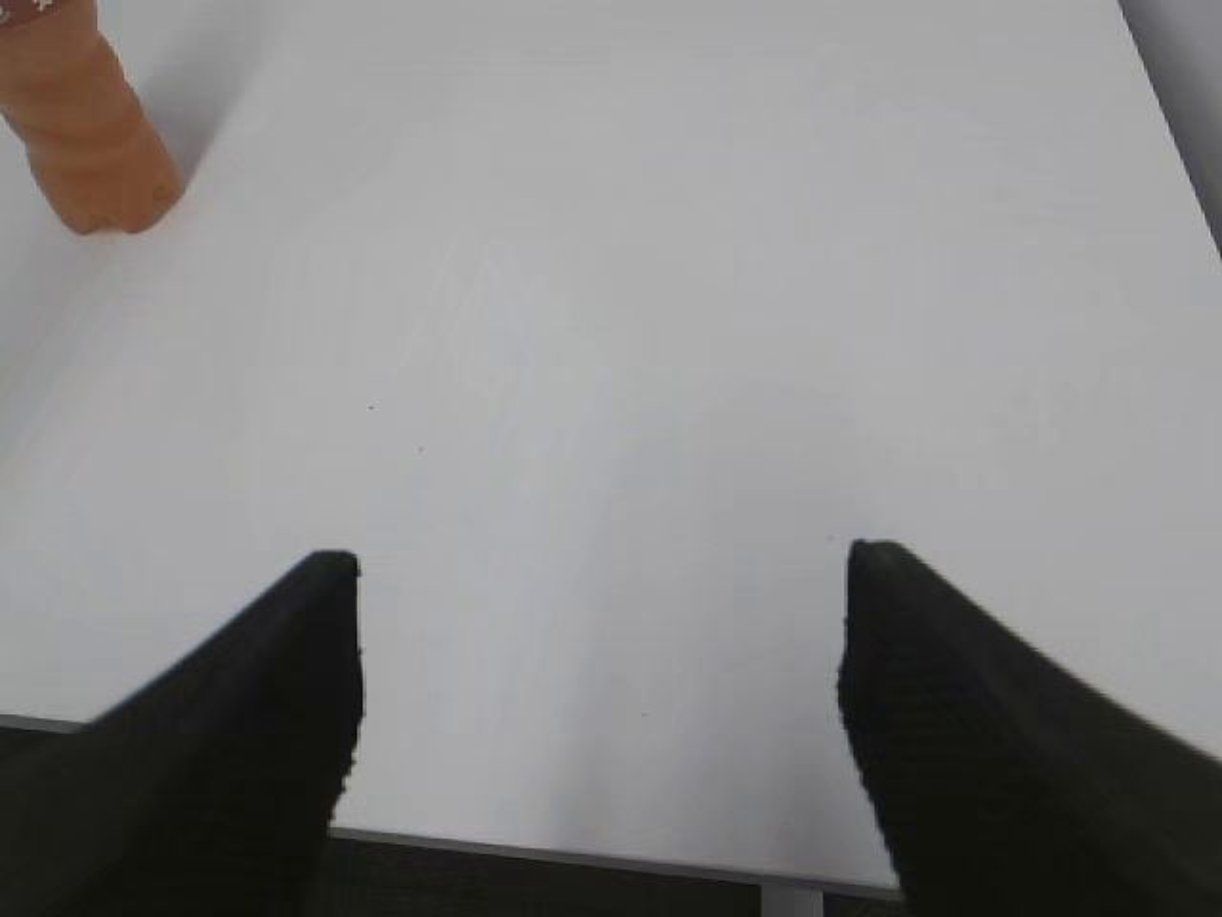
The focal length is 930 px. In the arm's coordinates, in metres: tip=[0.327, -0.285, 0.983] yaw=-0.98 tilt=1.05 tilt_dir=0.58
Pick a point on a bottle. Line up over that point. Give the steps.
Bottle: pixel (104, 170)
Where the gripper would land: (577, 908)
Gap right in the picture ≈ -0.213 m
Gap up in the picture ≈ 0.292 m
Picture right, in the arm's axes = (cos(yaw), sin(yaw)) = (cos(-0.98), sin(-0.98)) = (0.557, -0.830)
Picture up, in the arm's axes = (-sin(yaw), cos(yaw)) = (0.830, 0.557)
Move = gap right × picture right + gap up × picture up = -0.213 × (0.557, -0.830) + 0.292 × (0.830, 0.557) = (0.124, 0.339) m
Goal = tip + move = (0.327, -0.285) + (0.124, 0.339) = (0.451, 0.054) m
Distance to move = √(0.124² + 0.339²) = 0.361 m
Lined up to begin with (within 0.02 m)? 0.361 ≥ 0.02, so no
